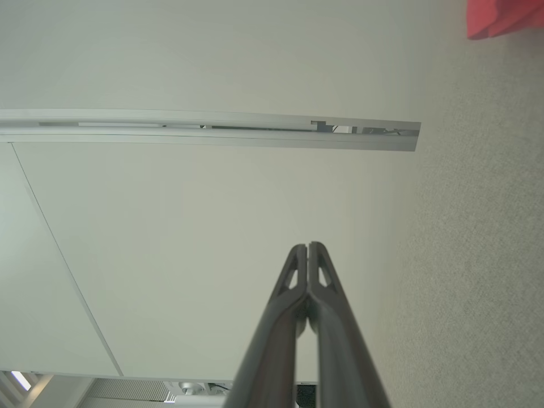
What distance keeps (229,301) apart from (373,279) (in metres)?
0.471

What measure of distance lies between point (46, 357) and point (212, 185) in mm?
979

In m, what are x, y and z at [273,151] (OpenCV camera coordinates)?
(0.005, -0.128, 0.693)

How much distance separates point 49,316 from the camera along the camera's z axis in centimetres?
96.0

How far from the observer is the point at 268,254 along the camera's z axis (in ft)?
2.716

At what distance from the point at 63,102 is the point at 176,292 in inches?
23.28

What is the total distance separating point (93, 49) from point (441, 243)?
0.780 m

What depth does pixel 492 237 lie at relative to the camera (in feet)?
0.596

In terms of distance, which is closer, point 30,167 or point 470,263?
point 470,263

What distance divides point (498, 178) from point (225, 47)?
605 mm

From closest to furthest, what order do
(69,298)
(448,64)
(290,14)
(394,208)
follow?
(448,64), (290,14), (394,208), (69,298)

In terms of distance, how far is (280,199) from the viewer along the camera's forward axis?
0.753 meters

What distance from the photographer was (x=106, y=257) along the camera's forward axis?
0.864m

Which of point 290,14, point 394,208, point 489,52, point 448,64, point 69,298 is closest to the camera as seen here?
point 489,52

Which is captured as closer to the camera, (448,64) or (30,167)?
(448,64)

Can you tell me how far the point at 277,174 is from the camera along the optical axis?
72.7cm

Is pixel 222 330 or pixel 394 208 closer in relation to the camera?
pixel 394 208

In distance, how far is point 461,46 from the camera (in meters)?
0.254

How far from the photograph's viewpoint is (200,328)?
988 millimetres

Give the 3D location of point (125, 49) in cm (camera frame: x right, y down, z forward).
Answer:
(-31.3, -33.2, 65.5)

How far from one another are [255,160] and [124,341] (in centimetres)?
82.9

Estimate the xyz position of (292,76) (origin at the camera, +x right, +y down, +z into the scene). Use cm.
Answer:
(4.4, -27.9, 63.5)

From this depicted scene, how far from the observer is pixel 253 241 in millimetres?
815
